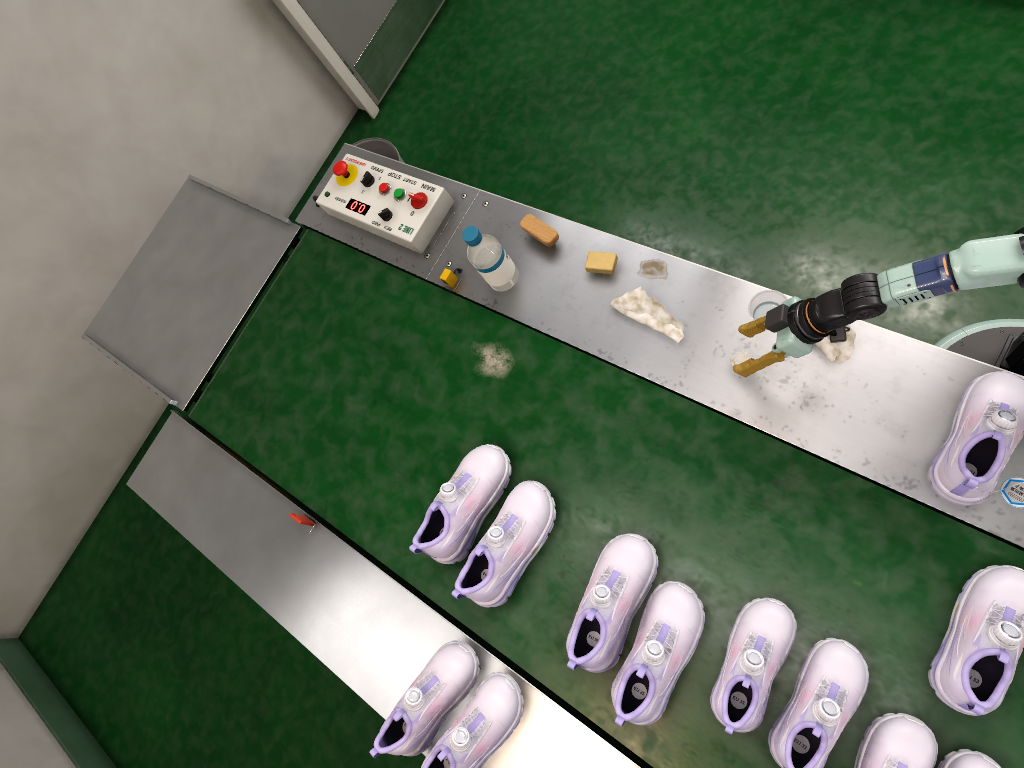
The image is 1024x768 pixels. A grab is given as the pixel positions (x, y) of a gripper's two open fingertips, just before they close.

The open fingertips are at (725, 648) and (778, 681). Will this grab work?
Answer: Yes

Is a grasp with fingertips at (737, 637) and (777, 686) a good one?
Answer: Yes

